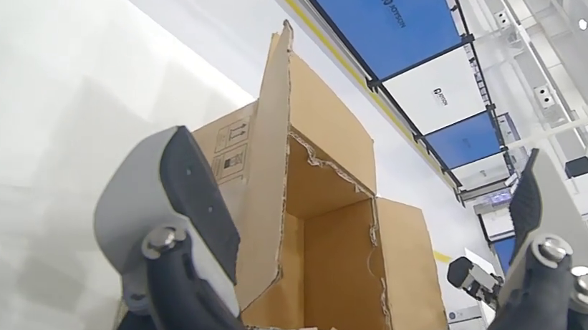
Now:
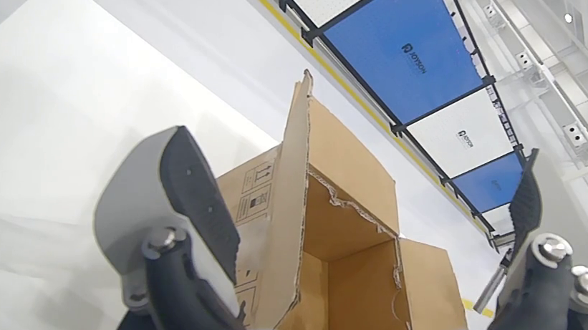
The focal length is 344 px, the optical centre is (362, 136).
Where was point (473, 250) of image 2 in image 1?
[441, 204]
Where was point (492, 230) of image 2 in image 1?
[460, 186]
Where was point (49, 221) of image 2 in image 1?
[2, 183]
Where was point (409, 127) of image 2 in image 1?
[385, 83]
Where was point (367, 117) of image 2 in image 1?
[343, 71]
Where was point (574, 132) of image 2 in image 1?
[543, 93]
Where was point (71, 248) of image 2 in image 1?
[28, 212]
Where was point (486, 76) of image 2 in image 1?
[465, 33]
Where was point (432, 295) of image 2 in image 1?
[406, 252]
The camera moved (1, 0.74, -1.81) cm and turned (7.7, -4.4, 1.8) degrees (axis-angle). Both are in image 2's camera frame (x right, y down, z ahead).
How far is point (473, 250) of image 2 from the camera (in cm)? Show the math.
Match in image 1: (441, 204)
Lens distortion: small
Without the rotation = (441, 204) rotated by (-7.7, 4.4, -1.8) degrees = (476, 253)
Shift in x = 476 − 473 = 3 px, too small to triangulate
Depth ≈ 424.4 cm
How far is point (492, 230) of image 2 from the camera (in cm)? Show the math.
Match in image 1: (460, 186)
Lens distortion: small
Without the rotation = (460, 186) rotated by (-7.7, 4.4, -1.8) degrees = (495, 233)
Shift in x = 495 − 492 = 3 px, too small to triangulate
Depth ≈ 545.1 cm
